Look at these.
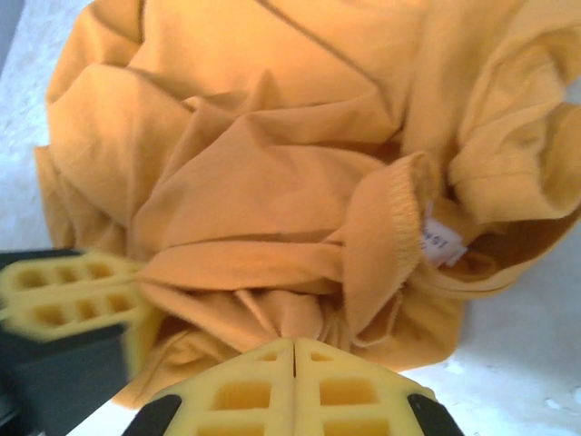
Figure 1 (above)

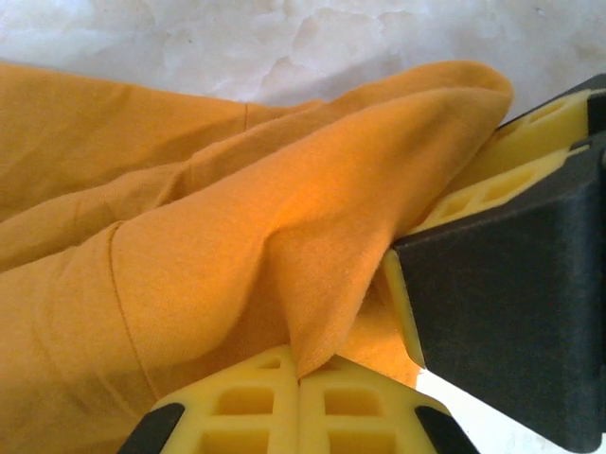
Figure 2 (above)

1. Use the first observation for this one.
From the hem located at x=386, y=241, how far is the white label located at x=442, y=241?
~5.7 cm.
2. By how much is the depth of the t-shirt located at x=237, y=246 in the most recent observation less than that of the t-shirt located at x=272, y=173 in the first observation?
6.4 cm.
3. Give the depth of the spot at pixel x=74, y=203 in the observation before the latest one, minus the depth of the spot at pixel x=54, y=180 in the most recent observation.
14.8 cm.
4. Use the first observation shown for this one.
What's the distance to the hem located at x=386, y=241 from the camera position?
~10.8 cm.
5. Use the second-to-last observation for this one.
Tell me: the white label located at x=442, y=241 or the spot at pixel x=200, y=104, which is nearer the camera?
The white label located at x=442, y=241.
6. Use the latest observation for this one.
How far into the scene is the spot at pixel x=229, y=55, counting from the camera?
~15.3 cm.
